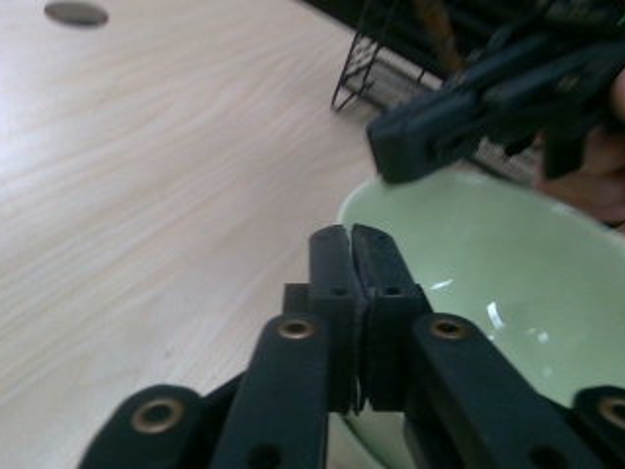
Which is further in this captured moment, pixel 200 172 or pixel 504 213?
pixel 200 172

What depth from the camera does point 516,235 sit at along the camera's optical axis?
194mm

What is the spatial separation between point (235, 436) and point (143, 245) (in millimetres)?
198

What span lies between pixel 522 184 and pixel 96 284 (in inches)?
13.12

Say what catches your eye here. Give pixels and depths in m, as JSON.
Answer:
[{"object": "bowl", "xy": [538, 292], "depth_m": 0.194}]

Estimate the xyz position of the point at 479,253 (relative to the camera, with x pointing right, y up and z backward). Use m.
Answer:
(0.079, -0.009, -0.200)

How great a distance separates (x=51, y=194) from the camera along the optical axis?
0.771 feet

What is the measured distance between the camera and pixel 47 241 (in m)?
0.216

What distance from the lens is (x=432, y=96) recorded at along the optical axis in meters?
0.166

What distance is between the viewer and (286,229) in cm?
26.8

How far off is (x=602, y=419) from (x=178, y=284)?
198mm

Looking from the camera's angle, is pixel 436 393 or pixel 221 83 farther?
pixel 221 83

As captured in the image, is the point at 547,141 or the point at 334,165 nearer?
the point at 547,141

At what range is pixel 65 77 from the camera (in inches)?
11.94

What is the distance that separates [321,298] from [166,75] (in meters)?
0.317

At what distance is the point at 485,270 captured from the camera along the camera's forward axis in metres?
0.203

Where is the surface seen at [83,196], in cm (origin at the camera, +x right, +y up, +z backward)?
(-13.2, 2.2, -24.0)

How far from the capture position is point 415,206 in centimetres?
19.1
